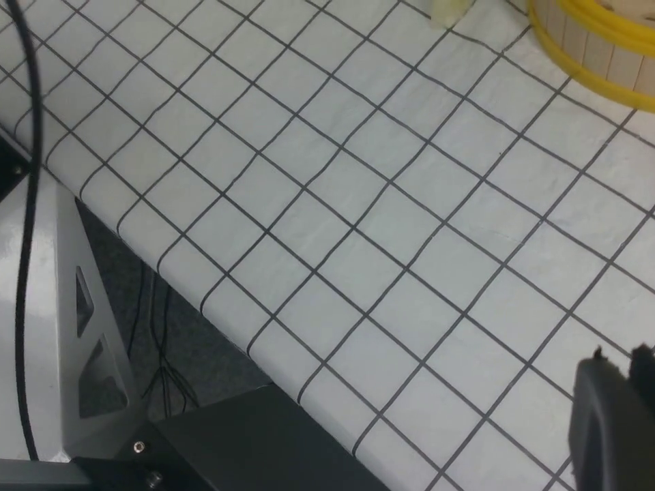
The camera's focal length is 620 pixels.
how far away is point (x=299, y=311) from the camera in this shot
Give it in cm. Reply in plain English.
=> Somewhere near 41.0 centimetres.
If you measured from the camera, would point (x=37, y=41) or point (x=294, y=260) be closer? Reply in plain English.
=> That's point (x=294, y=260).
How far off is point (x=176, y=209) from whoever took this picture, in cm? Reply in plain English.
=> It's about 46.8 centimetres away.
From the camera's point of view, which is nearer: point (x=71, y=318) or point (x=552, y=252)? Reply in plain English.
=> That would be point (x=552, y=252).
does point (x=367, y=118) exceed 35 centimetres in distance from the camera
=> yes
How far is point (x=37, y=41) to point (x=71, y=318), in cm? Reply in plain English.
=> 24.6 centimetres or so.
